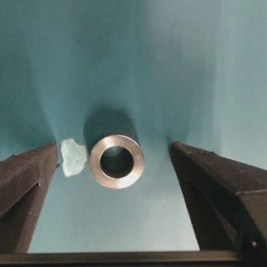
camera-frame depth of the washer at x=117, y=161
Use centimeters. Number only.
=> 14.7
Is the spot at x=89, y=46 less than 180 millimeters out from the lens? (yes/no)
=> yes
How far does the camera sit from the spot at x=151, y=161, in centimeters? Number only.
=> 14.8
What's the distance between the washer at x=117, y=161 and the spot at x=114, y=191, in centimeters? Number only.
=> 1.3
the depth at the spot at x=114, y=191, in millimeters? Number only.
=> 150
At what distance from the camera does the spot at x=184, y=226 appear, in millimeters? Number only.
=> 155
